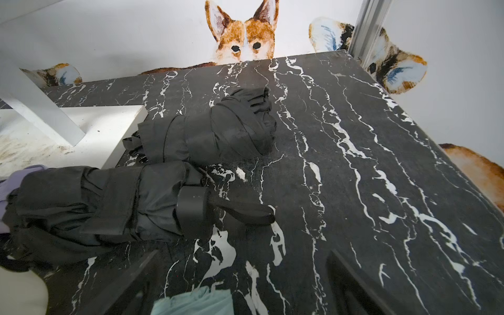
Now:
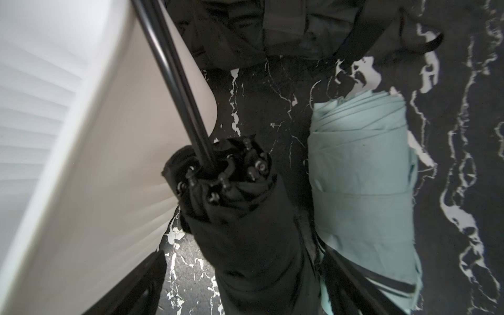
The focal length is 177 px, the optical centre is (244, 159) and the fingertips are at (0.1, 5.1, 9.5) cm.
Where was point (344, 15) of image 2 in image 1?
[162, 214]
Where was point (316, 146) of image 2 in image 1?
out of view
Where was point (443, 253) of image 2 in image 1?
out of view
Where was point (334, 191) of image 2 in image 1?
out of view
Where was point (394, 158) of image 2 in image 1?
out of view
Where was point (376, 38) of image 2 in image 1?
[205, 223]
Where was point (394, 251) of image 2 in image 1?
out of view
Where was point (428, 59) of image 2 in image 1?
[274, 229]
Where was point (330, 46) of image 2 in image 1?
[170, 232]
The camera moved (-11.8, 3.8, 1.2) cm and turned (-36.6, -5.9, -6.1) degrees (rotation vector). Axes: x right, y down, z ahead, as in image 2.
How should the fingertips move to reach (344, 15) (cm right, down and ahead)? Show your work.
Match in image 1: (162, 214)
Lens distortion: small
With the camera's turn undone = (162, 214) rotated by (36.6, 5.9, 6.1) degrees = (183, 89)
Parallax in x = 183 - 344 = -161 px
Pixels from centre = 183 - 244 = -61 px
Depth = (focal length * move right - pixels from centre * move ahead) / parallax = (177 * (-11.8) - (-61) * 1.2) / (-161) = (-2088.6 - (-73.2)) / (-161) = -2015.4 / (-161) = 12.5 cm
Right of the camera ~ 7.1 cm
Down from the camera ~ -9.5 cm
From the fingertips = (right, down, depth) - fingertips = (7.1, -9.5, 12.5) - (0.1, 5.1, 9.5) = (7.0, -14.6, 3.0) cm
If I closed now, would that point be between the fingertips? no
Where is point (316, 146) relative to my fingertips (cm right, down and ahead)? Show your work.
Match in image 1: out of view, so can't triangulate
Depth by eye ~ 13.2 cm
Right of the camera = (x - centre x) * depth / focal length = (316 - 244) * 13.2 / 177 = 5.4 cm
Down from the camera = (y - centre y) * depth / focal length = (146 - 159) * 13.2 / 177 = -1.0 cm
From the fingertips = (right, down, depth) - fingertips = (5.4, -1.0, 13.2) - (0.1, 5.1, 9.5) = (5.3, -6.1, 3.7) cm
If I closed now, would that point be between the fingertips? no
